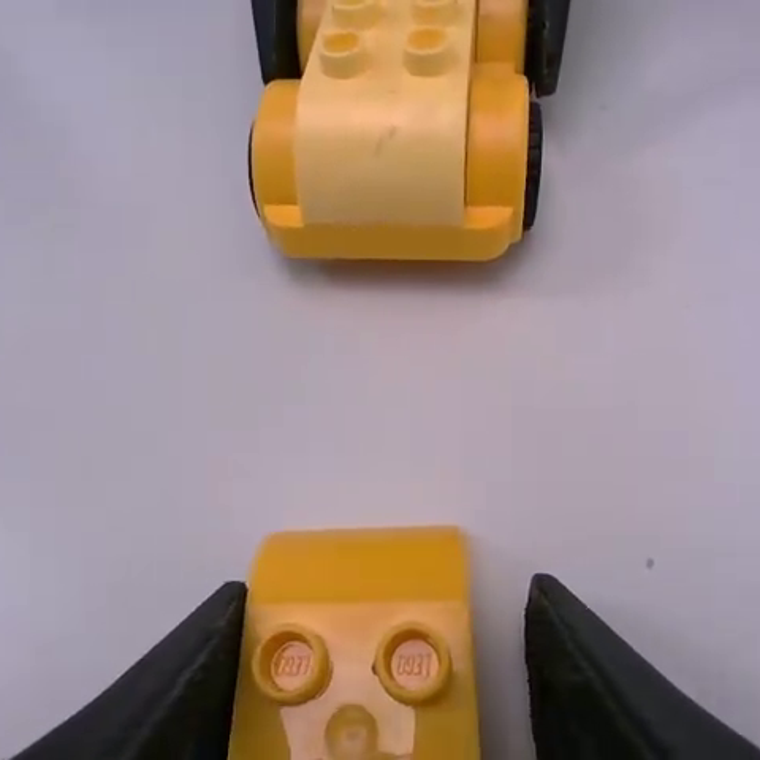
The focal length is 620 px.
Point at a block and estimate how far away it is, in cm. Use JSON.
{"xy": [357, 567], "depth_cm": 9.1}
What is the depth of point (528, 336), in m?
0.131
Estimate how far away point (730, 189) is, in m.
0.146
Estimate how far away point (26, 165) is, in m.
0.181
